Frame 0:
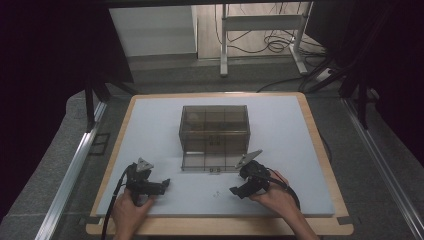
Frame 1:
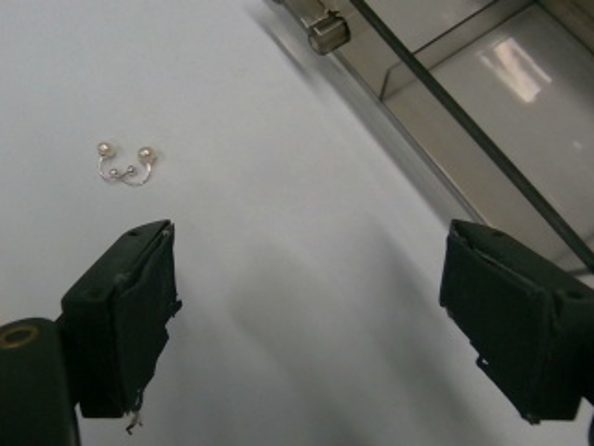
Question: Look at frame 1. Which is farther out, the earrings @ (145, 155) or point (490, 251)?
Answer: The earrings @ (145, 155) lies farther out.

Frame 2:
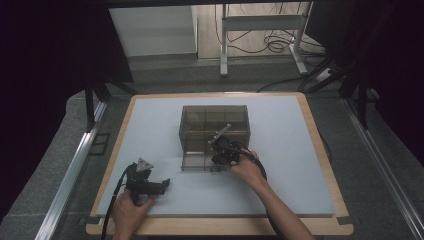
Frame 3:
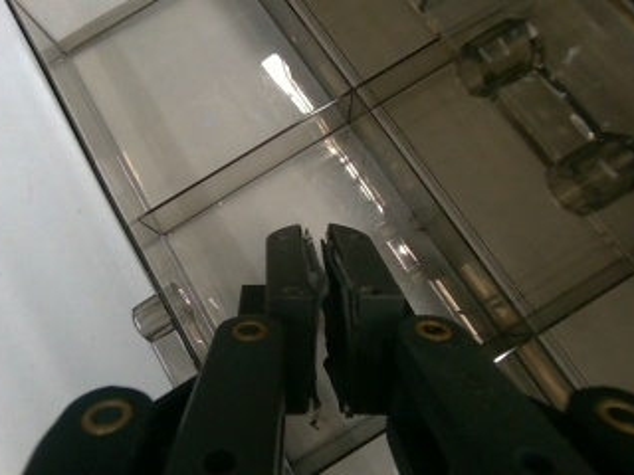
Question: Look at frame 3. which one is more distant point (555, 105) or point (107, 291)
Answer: That would be point (107, 291).

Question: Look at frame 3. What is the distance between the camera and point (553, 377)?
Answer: I'd say 11.6 centimeters.

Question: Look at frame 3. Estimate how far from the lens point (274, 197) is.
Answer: The depth is 12.5 centimeters.

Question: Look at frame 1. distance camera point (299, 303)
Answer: 12.4 centimeters from the camera.

